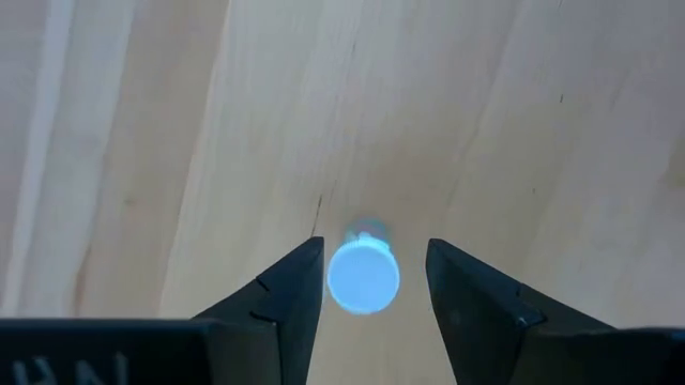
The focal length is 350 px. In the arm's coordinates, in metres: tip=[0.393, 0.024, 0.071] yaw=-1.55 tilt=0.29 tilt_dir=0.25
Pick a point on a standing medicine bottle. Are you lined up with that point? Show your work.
Standing medicine bottle: pixel (364, 275)
Spot straight below the gripper: (377, 248)
Gap right in the picture ≈ -0.005 m
Gap up in the picture ≈ -0.010 m
Picture right, in the arm's axes = (cos(yaw), sin(yaw)) = (cos(-1.55), sin(-1.55)) = (0.021, -1.000)
Picture up, in the arm's axes = (-sin(yaw), cos(yaw)) = (1.000, 0.021)
Move = gap right * picture right + gap up * picture up = -0.005 * (0.021, -1.000) + (-0.010) * (1.000, 0.021) = (-0.010, 0.005) m
Goal = tip + move = (0.393, 0.024) + (-0.010, 0.005) = (0.383, 0.029) m
Length of the move = sqrt((-0.010)^2 + 0.005^2) = 0.011 m
Lined up (within 0.02 m)? 0.011 < 0.02, so yes
